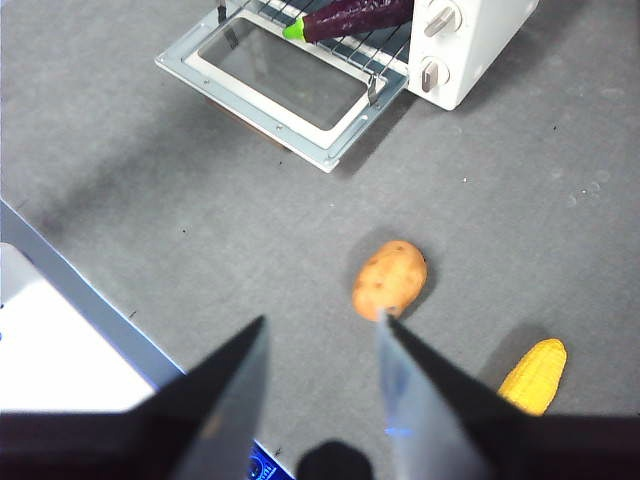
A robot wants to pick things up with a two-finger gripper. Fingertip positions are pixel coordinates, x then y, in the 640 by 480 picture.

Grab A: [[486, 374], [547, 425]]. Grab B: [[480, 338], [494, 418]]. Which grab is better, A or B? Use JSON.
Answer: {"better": "A", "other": "slips"}

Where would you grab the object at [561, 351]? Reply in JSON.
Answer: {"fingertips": [[506, 353], [562, 394]]}

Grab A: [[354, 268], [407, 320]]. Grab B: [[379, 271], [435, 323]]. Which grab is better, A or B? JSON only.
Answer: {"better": "A", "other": "finger_hits_object"}

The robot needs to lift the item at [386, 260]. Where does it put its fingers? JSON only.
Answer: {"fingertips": [[360, 257], [418, 311]]}

